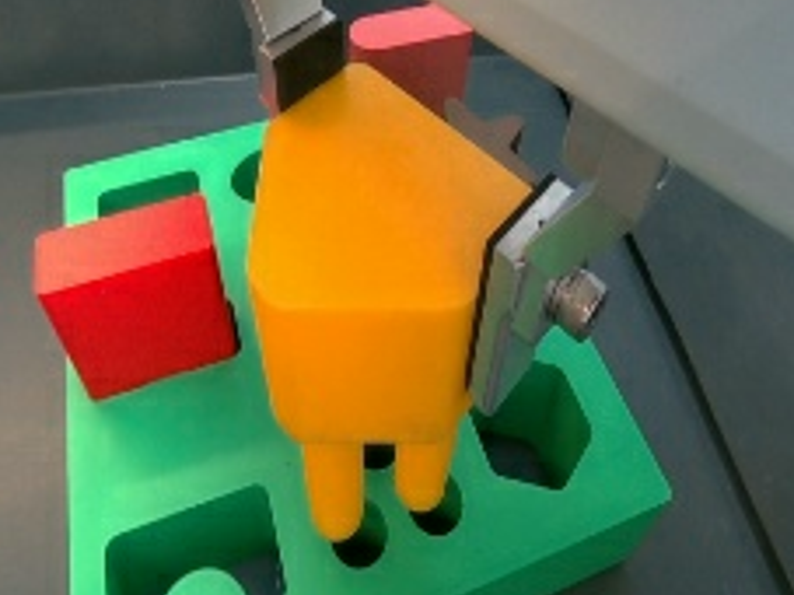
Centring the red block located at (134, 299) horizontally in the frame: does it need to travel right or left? right
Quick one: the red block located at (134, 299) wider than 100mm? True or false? false
